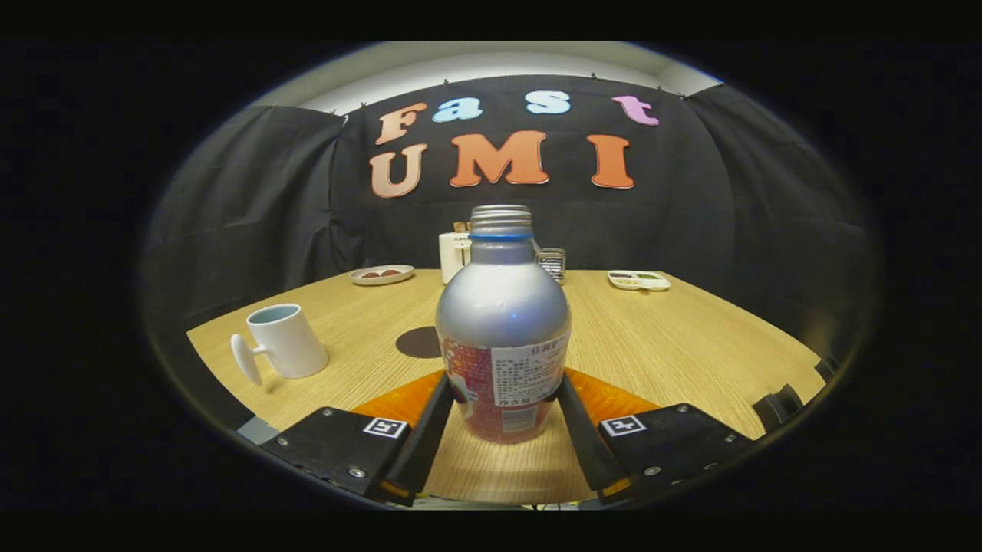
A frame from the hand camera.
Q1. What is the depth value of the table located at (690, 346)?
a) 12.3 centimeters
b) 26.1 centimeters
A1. b

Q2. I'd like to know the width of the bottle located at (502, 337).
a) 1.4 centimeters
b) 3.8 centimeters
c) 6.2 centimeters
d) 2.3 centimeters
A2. c

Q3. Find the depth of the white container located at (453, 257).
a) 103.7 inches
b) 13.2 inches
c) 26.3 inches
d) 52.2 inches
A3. c

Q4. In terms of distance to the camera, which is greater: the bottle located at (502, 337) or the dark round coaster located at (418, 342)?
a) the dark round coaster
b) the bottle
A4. a

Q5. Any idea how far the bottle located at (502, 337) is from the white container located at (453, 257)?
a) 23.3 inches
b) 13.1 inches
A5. a

